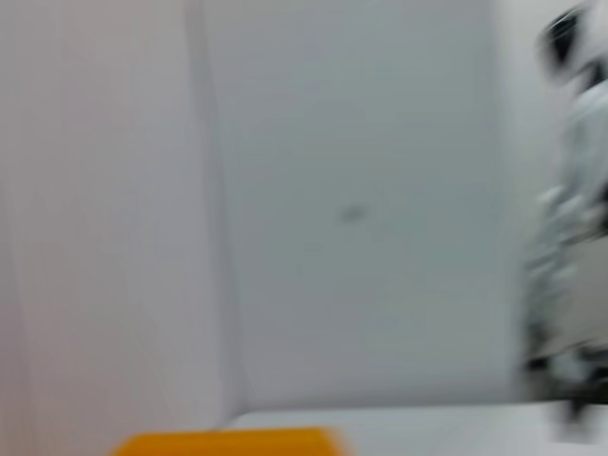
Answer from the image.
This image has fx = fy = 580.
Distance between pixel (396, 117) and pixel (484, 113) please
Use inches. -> ~4.3in
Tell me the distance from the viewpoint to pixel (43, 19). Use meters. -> ~0.503m
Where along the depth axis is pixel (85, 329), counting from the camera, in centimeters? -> ~52.4cm
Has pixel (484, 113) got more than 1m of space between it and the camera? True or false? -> false
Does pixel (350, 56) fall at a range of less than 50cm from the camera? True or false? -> false
